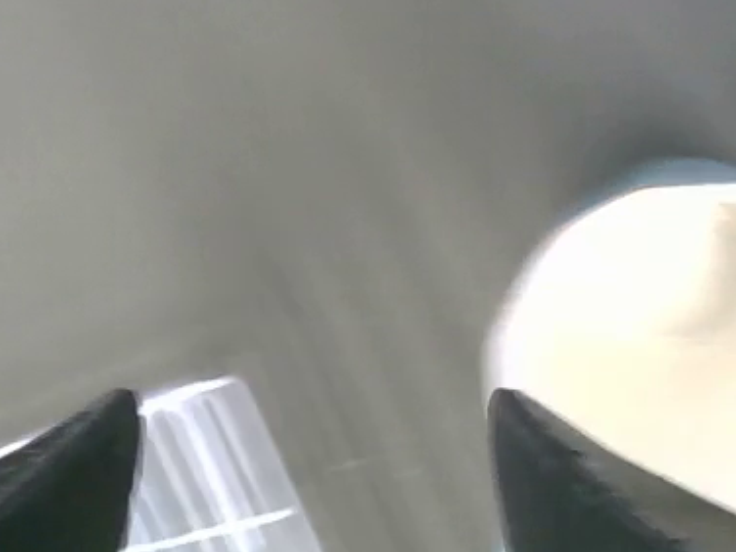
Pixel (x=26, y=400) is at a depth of 37.0 cm.
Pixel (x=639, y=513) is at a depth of 8.8 cm.
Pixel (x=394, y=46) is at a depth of 28.0 cm.
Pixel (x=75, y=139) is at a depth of 33.2 cm.
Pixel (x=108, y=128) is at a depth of 32.5 cm.
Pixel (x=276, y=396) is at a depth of 32.7 cm.
